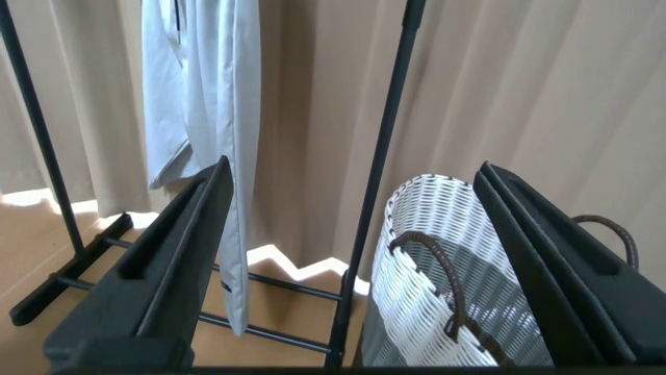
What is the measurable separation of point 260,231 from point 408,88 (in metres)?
0.588

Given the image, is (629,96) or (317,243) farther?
(317,243)

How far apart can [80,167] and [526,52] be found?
3.641 feet

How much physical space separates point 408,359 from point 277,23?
0.645 m

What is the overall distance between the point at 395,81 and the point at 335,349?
62.5 cm

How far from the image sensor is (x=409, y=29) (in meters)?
0.454

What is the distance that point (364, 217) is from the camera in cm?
65.2

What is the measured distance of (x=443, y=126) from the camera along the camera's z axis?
2.302ft

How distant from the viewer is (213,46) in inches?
15.20

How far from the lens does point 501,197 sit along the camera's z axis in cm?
15.7

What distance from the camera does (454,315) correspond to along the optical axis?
1.063 feet

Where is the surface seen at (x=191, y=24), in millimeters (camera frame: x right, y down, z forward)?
(-168, -196, 403)

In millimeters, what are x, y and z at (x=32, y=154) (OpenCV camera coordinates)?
(-831, -90, 925)

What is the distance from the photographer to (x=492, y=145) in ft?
2.308

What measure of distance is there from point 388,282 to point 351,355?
0.443 m

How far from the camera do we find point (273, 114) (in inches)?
31.62

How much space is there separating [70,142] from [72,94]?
0.132m

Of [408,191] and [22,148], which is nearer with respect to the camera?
[408,191]

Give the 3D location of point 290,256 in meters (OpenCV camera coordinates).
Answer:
(-0.122, 0.212, 1.031)

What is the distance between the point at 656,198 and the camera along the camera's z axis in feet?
2.403

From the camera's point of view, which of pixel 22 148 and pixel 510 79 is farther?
pixel 22 148
